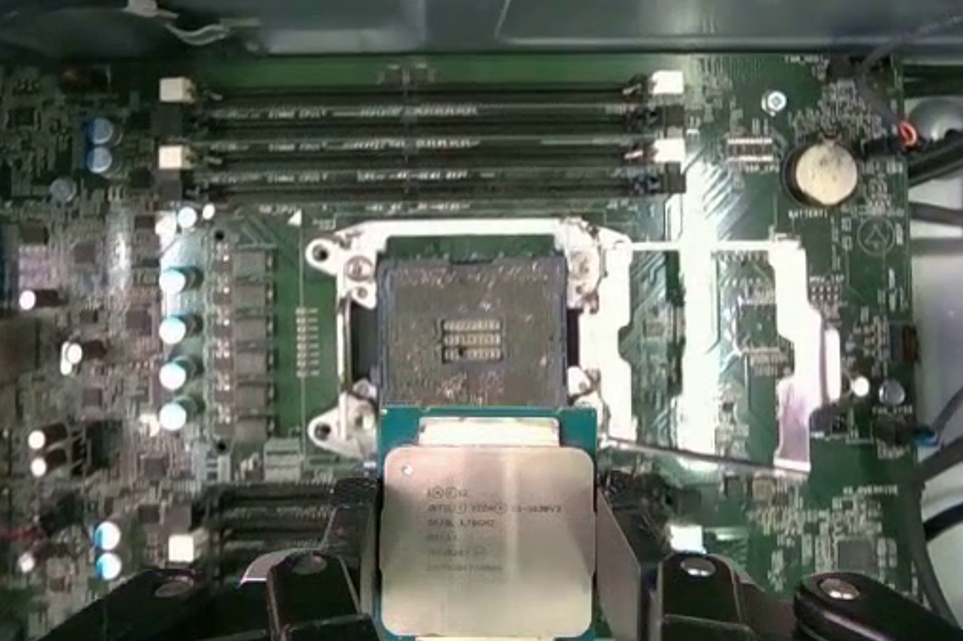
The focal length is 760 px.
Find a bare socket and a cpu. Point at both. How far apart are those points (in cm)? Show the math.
Bare socket: pixel (472, 329), depth ≈ 23.6 cm
Cpu: pixel (486, 543), depth ≈ 15.0 cm
Gap across the image ≈ 3.0 cm
Depth gap = 23.6 − 15.0 = 8.6 cm
Total distance = √(gap across the image² + depth gap²) = √(3.0² + 8.6²) = 9.1 cm
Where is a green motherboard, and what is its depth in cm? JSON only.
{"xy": [67, 300], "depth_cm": 23.6}
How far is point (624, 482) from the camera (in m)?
0.15
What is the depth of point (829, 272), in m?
0.24
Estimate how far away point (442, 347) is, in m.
0.24
